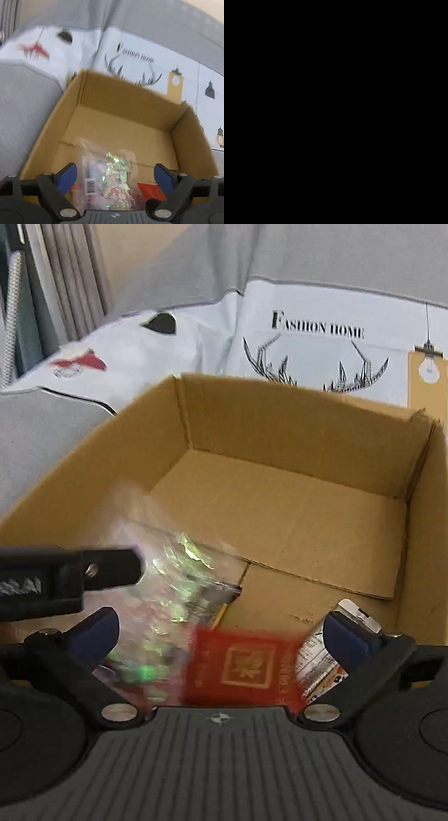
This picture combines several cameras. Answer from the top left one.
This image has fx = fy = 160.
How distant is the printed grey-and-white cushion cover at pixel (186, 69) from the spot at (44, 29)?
Approximately 494 mm.
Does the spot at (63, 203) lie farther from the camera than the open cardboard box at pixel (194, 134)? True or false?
False.
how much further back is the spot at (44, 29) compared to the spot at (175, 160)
About 62 mm.
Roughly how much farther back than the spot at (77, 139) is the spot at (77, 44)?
117 mm more distance.
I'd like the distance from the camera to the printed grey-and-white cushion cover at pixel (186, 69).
Roughly 528 mm.
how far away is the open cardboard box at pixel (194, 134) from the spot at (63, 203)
Around 339 mm, point to point.
